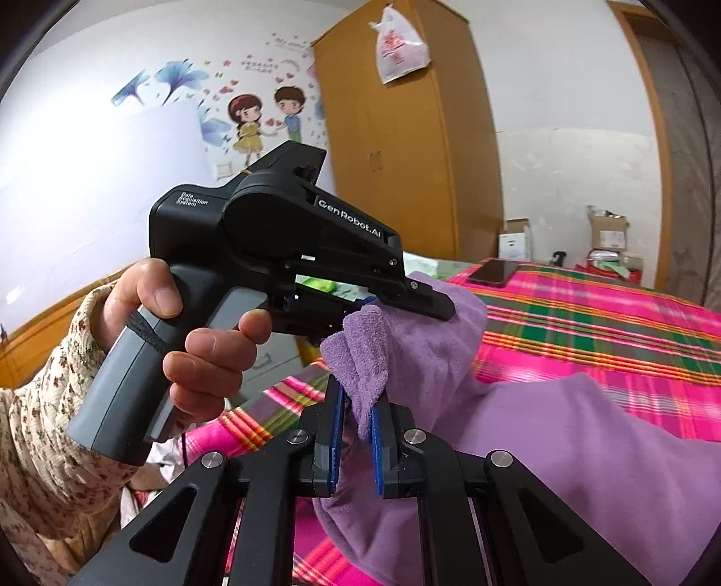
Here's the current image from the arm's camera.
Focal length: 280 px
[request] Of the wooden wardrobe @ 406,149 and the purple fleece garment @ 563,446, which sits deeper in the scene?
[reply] The wooden wardrobe
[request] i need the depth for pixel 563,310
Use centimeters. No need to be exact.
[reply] 37 cm
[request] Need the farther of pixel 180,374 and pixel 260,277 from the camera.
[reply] Pixel 260,277
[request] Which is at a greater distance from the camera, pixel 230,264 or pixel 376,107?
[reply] Pixel 376,107
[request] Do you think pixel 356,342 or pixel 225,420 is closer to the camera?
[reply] Pixel 356,342
